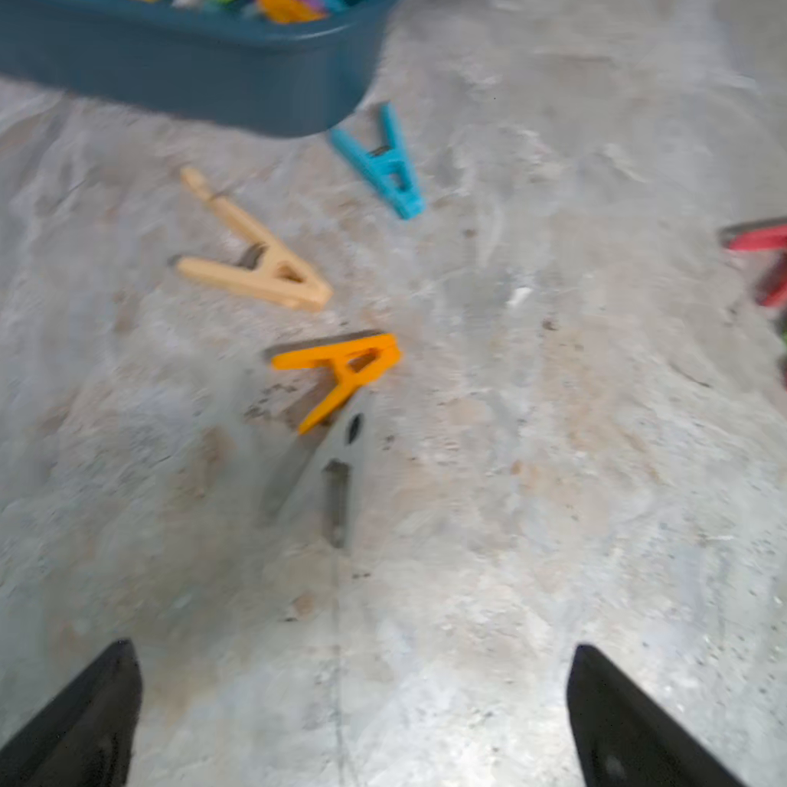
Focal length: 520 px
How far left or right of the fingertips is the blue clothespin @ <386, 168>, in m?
0.014 m right

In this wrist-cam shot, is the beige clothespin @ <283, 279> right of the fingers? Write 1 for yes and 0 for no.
0

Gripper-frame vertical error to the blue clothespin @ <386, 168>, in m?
0.060 m up

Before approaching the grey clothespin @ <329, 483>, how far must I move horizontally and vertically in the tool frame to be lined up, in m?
0.009 m left / 0.036 m down

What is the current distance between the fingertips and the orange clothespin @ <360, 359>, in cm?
11.8 cm

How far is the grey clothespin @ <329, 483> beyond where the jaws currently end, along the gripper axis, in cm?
9.0 cm

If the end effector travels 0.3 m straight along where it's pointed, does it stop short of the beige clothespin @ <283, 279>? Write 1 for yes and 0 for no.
0

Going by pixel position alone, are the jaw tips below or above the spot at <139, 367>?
below

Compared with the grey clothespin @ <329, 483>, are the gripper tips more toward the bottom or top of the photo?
bottom

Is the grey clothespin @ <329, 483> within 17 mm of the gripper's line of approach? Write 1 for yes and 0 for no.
0

